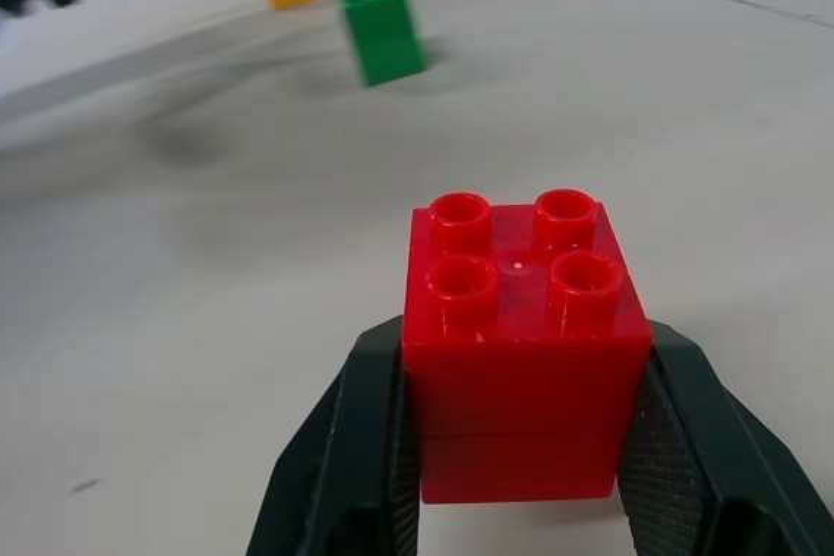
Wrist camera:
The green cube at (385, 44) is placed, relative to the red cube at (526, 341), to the left in this shot.
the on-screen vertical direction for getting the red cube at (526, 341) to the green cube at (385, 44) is up
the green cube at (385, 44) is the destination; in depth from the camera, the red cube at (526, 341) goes farther
